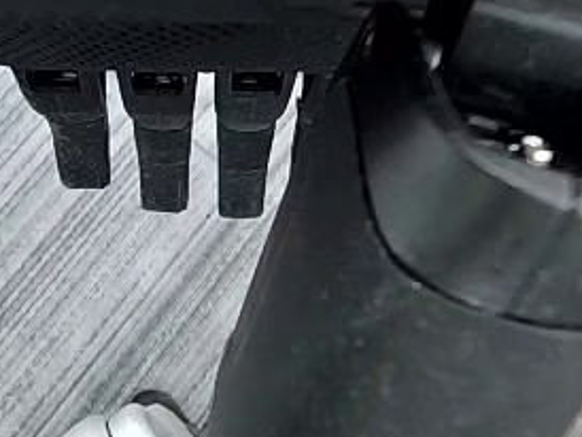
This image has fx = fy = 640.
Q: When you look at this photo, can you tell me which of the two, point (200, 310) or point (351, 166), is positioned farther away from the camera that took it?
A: point (200, 310)
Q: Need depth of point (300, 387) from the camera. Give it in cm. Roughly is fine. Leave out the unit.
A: 7
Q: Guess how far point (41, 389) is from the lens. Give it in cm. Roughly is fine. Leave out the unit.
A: 59
